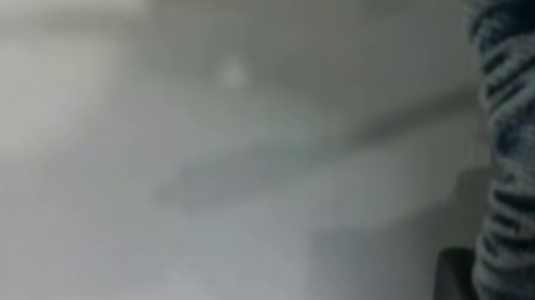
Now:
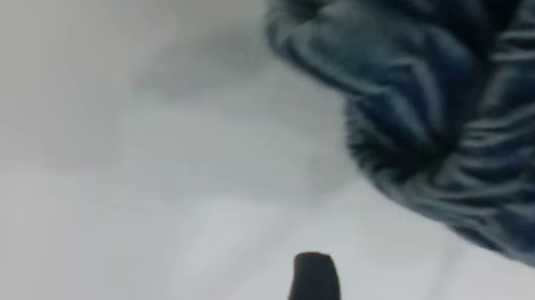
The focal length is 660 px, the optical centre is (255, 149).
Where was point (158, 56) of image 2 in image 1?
out of view
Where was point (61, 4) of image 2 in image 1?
out of view
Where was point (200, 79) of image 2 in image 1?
out of view
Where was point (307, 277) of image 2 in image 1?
on the gripper
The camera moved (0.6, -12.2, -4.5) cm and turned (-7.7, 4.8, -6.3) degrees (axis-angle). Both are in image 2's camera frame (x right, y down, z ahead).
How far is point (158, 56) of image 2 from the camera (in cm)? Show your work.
In image 1: out of view, so can't triangulate
Depth by eye ~ 23.3 cm
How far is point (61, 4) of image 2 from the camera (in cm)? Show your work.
In image 1: out of view, so can't triangulate
Depth by eye ~ 22.0 cm
